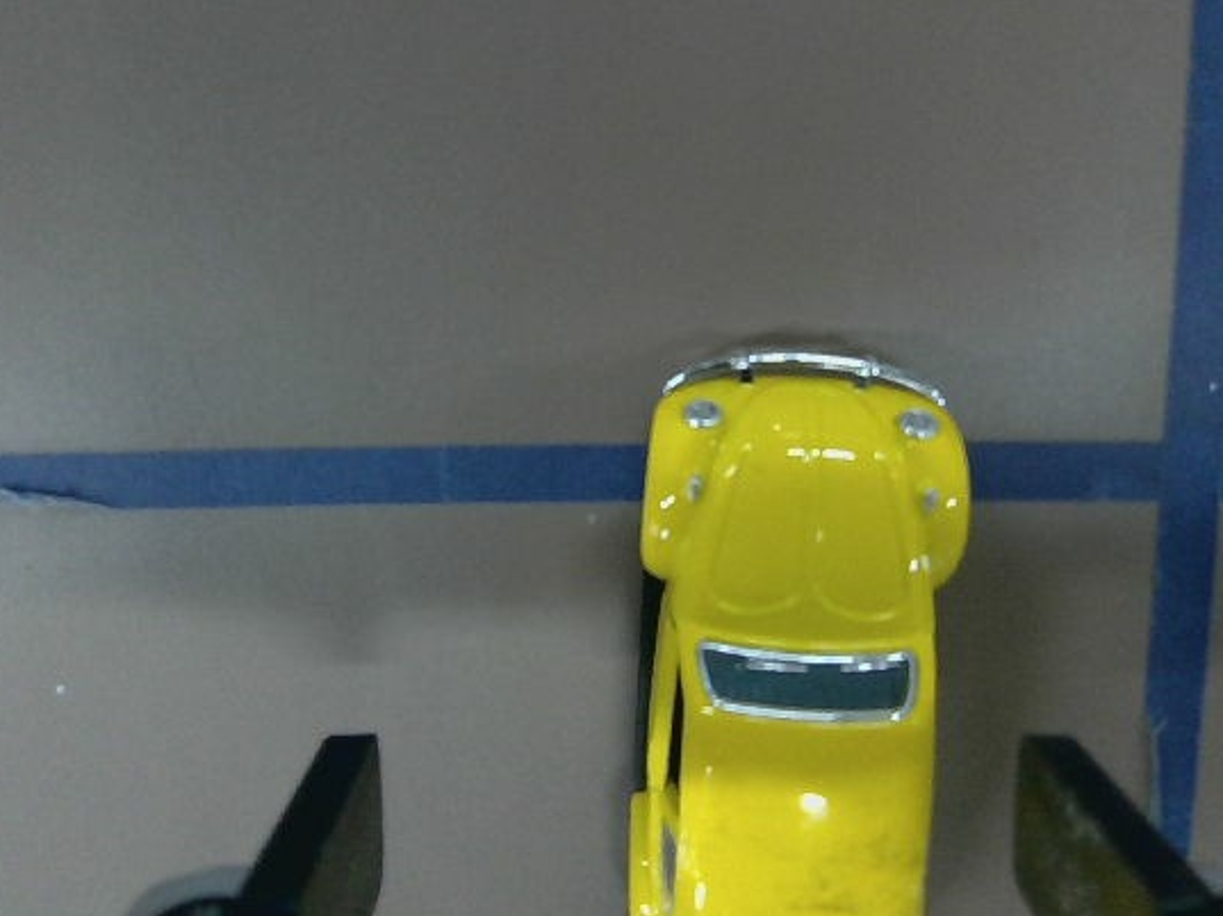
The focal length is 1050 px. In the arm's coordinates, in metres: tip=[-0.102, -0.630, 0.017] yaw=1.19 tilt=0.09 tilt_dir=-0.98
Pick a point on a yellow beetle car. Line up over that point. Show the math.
Yellow beetle car: at (809, 470)
Where the gripper would land: (691, 760)
Gap right in the image ≈ 0.015 m
Gap up in the image ≈ 0.048 m
Image right, in the arm's axes = (cos(yaw), sin(yaw)) = (cos(1.19), sin(1.19)) = (0.372, 0.928)
Image up, in the arm's axes = (-sin(yaw), cos(yaw)) = (-0.928, 0.372)
Move = gap right × image right + gap up × image up = 0.015 × (0.372, 0.928) + 0.048 × (-0.928, 0.372) = (-0.039, 0.032) m
New position = tip + move = (-0.102, -0.630) + (-0.039, 0.032) = (-0.141, -0.598) m
Distance to move = √((-0.039)² + 0.032²) = 0.050 m
Lined up before moving (within 0.02 m)? 0.050 ≥ 0.02, so no
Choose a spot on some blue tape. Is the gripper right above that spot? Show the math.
Blue tape: at (1212, 265)
Where the gripper would land: (691, 760)
Gap right in the image ≈ 0.081 m
Gap up in the image ≈ 0.074 m
Image right, in the arm's axes = (cos(yaw), sin(yaw)) = (cos(1.19), sin(1.19)) = (0.372, 0.928)
Image up, in the arm's axes = (-sin(yaw), cos(yaw)) = (-0.928, 0.372)
Move = gap right × image right + gap up × image up = 0.081 × (0.372, 0.928) + 0.074 × (-0.928, 0.372) = (-0.039, 0.103) m
New position = tip + move = (-0.102, -0.630) + (-0.039, 0.103) = (-0.141, -0.527) m
Distance to move = √((-0.039)² + 0.103²) = 0.110 m
Lined up (within 0.02 m)? 0.110 ≥ 0.02, so no
